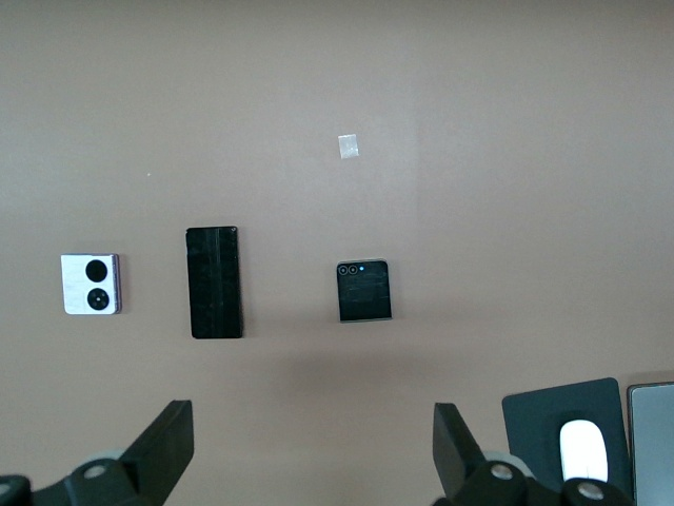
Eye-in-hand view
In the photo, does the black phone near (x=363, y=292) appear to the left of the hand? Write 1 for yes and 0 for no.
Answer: 0
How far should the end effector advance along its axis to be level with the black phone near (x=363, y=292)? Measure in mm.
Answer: 401 mm forward.
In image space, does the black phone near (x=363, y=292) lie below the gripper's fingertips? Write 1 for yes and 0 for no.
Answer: 0.
